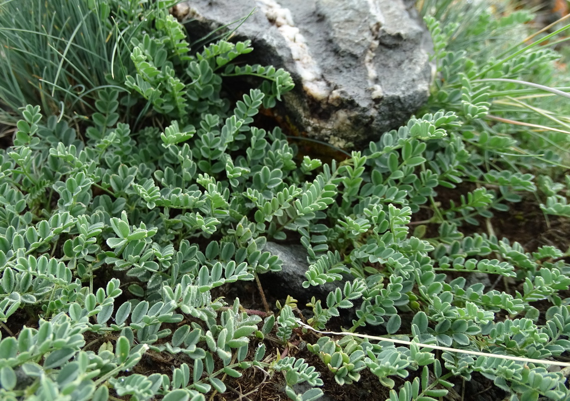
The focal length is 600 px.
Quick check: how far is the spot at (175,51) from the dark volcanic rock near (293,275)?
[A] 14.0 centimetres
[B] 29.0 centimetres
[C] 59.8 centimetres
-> A
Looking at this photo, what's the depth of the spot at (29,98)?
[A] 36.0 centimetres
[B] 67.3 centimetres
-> A
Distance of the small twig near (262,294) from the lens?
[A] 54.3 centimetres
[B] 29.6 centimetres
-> B
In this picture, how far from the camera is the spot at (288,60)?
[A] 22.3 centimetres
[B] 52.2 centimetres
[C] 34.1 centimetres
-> C
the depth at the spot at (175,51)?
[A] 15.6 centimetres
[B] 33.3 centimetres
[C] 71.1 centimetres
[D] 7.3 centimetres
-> B
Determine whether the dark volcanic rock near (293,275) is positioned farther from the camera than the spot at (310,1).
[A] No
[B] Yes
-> A
